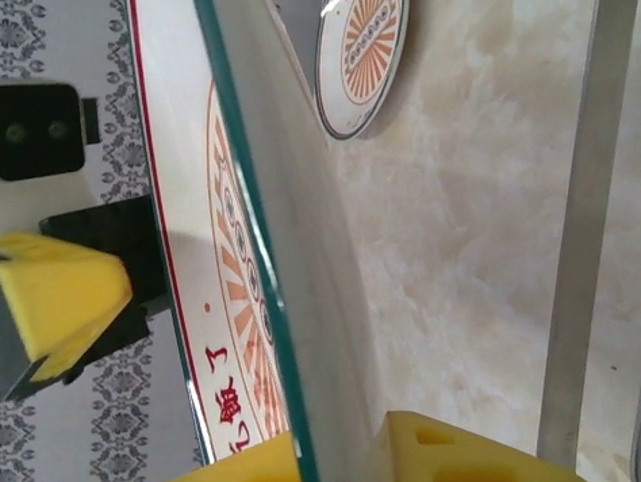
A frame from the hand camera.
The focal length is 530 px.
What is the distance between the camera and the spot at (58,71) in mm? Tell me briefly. 630 millimeters, roughly.
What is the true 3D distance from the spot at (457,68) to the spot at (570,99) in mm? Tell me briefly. Close to 117 millimeters.
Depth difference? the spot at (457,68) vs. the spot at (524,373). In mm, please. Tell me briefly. The gap is 74 millimeters.
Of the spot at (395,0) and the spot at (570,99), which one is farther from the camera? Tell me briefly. The spot at (395,0) is the more distant one.
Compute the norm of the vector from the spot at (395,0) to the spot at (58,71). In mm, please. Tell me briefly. About 404 millimeters.
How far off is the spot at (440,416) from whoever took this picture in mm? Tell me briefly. Approximately 384 millimeters.
